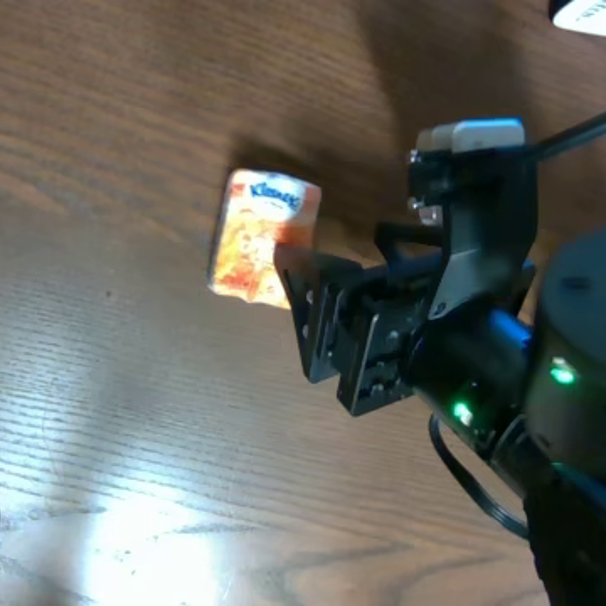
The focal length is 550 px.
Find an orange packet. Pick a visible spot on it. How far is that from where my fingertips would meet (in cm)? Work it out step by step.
Where the fingertips would meet: pixel (252, 498), depth ≈ 9.5 cm
Orange packet: pixel (270, 202), depth ≈ 31.0 cm
Ahead = object depth - fingertip depth = 31.0 - 9.5 = 21.5 cm
Right of the fingertips ≈ 0.8 cm
Down from the fingertips ≈ -9.1 cm
Total distance = sqrt(ahead^2 + right^2 + down^2) = sqrt(21.5^2 + 0.8^2 + (-9.1)^2) = 23.4 cm
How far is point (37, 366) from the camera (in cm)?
33.2
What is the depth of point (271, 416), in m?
0.368
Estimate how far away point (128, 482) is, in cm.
35.7
